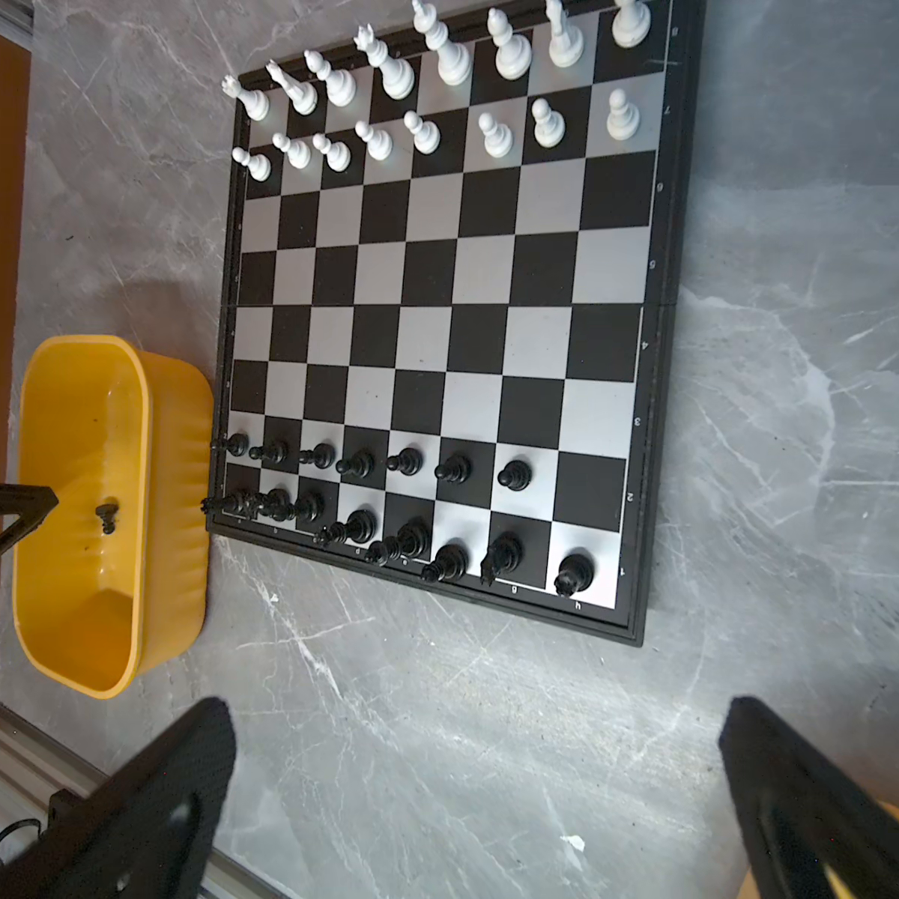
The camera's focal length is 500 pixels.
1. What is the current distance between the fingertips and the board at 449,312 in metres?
0.23
